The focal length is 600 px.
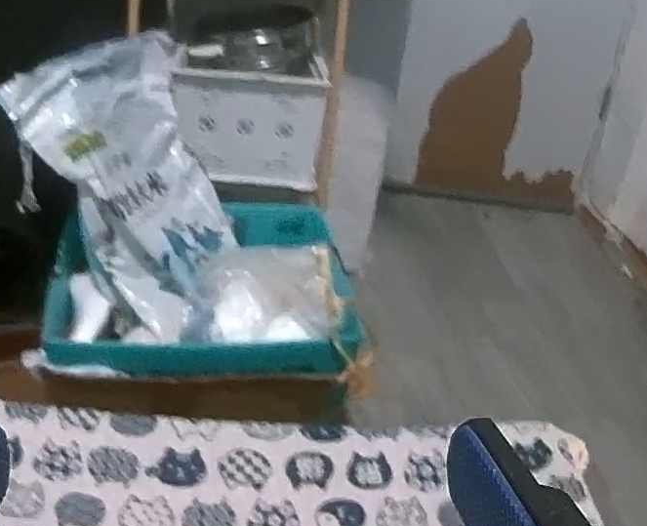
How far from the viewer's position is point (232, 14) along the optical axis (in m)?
0.955

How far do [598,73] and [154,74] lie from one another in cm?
150.0

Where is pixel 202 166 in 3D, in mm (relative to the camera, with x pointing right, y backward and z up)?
(-157, -770, 127)

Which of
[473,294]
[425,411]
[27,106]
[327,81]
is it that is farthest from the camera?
[473,294]

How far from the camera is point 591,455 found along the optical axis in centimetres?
104.0

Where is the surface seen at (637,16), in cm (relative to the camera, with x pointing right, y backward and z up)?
(97.9, -154.0, 73.0)

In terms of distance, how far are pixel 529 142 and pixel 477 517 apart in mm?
1844

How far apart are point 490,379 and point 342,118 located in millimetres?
603

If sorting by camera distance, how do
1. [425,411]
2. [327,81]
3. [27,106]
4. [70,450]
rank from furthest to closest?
1. [425,411]
2. [327,81]
3. [27,106]
4. [70,450]

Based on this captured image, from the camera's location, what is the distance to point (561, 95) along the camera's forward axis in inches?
67.17

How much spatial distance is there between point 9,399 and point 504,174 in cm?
155.7

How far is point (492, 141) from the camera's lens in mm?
1775

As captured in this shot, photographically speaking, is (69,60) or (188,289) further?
(188,289)

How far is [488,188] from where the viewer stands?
1.862 metres

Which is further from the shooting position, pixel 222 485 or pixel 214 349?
pixel 214 349

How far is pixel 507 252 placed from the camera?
5.362 ft

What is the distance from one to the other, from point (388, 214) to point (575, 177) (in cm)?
68.9

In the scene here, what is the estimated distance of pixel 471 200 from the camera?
1.868 m

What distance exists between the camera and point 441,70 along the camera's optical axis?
1638mm

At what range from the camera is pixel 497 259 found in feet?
5.224

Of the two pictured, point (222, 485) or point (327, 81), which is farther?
point (327, 81)

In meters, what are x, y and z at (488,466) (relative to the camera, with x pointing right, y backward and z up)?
(0.029, -0.098, -0.035)

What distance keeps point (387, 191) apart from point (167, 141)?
3.872 feet
